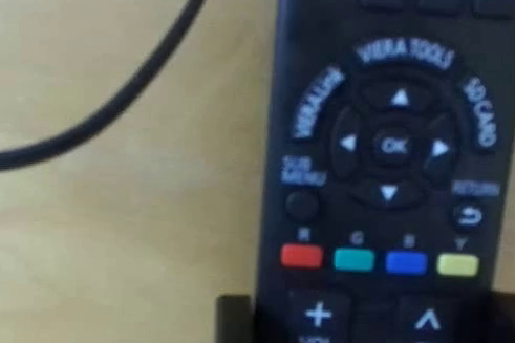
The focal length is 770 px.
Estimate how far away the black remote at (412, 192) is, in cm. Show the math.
Real size ≈ 4.8 cm
Edge pixels: (266, 181), (504, 199)
Size in pixels = √((504 - 266)² + (199 - 181)²) = 239 px
Depth = focal length × real size / size in pixels = 770 × 4.8 / 239 = 15.5 cm
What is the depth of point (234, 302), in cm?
15.8
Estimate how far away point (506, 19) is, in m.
0.14
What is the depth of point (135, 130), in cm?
17.7
